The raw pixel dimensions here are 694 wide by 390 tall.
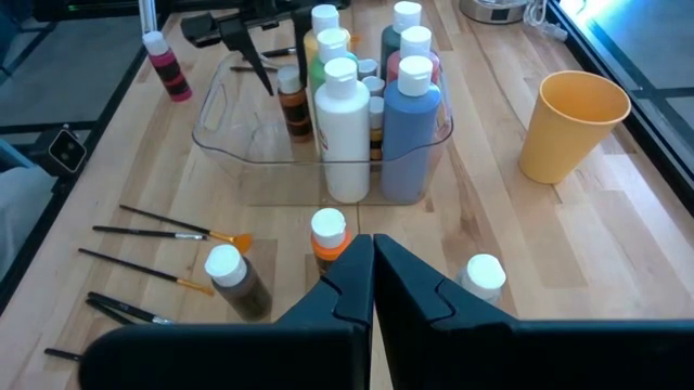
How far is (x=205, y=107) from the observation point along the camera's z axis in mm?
369

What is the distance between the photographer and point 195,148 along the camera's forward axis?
0.477 metres

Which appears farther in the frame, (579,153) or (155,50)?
(155,50)

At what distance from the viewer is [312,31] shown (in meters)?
0.362

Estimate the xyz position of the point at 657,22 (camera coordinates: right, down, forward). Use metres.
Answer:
(1.888, -1.034, 2.096)

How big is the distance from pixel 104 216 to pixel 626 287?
0.569 metres

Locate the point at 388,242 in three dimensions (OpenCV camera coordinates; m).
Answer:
(0.012, 0.014, 0.098)

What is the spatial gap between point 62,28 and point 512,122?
10.069 ft

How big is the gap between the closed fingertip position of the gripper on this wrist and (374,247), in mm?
15

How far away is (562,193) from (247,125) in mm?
414

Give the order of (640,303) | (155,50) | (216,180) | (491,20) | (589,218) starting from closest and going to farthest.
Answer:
(640,303), (589,218), (216,180), (155,50), (491,20)

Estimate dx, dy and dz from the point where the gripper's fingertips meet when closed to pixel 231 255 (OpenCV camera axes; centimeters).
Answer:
(-9.7, 2.9, 15.6)

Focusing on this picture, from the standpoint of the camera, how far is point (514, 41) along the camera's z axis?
58.5cm

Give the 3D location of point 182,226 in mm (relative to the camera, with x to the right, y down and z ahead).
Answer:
(-188, 39, 401)

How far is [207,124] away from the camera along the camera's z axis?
1.233 ft

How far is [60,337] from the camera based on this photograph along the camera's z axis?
332 millimetres

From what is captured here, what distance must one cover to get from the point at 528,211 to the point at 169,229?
40.8 cm

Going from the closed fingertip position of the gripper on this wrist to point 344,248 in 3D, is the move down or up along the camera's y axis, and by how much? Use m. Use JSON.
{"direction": "down", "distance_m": 0.027}

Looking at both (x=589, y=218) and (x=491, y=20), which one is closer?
(x=589, y=218)

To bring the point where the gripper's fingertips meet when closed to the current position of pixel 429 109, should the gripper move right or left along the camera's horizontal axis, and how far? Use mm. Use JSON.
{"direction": "right", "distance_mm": 60}

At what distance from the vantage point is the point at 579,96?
1.223ft

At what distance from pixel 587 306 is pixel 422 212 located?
0.178m

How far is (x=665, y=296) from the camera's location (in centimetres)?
32.6

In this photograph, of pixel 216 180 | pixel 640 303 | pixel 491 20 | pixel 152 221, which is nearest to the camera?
pixel 640 303

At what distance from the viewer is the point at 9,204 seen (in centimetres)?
46.6

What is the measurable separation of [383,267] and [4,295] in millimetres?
462

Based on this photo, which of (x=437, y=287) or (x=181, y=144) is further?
(x=181, y=144)
